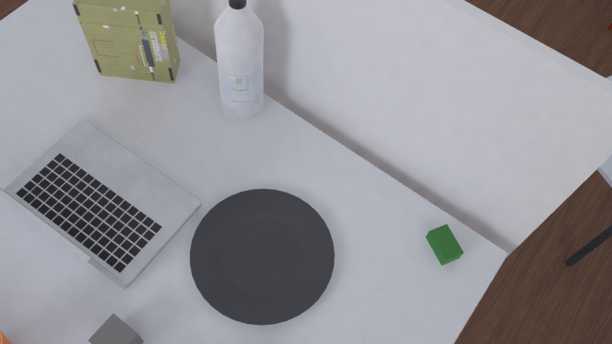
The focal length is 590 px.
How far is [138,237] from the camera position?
1092 millimetres

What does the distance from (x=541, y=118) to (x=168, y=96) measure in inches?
29.50

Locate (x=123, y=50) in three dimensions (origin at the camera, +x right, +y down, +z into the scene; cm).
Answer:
(-36.7, -24.4, 119.6)

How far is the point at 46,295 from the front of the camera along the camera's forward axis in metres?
1.042

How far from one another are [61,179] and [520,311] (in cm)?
153.3

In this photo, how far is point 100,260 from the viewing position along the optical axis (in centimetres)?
106.7

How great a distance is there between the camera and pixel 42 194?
112.0 centimetres

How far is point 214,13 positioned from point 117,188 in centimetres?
41.3

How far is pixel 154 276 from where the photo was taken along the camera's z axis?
1.072m

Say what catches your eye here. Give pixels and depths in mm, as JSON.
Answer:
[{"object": "box", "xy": [130, 38], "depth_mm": 1161}, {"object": "block", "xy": [444, 244], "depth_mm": 1107}, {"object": "bottle", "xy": [240, 61], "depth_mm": 1072}, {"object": "plate", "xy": [261, 256], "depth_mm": 1099}]

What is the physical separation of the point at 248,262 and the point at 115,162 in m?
0.332

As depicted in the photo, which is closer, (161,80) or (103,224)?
(103,224)

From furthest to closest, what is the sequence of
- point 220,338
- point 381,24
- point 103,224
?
point 103,224, point 220,338, point 381,24

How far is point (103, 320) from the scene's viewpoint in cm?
102.8

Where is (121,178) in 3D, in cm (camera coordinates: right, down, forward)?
(-35.6, 1.3, 114.8)

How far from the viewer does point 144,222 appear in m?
1.106

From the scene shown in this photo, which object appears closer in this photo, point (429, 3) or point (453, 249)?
point (429, 3)

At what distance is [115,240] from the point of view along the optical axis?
1086mm
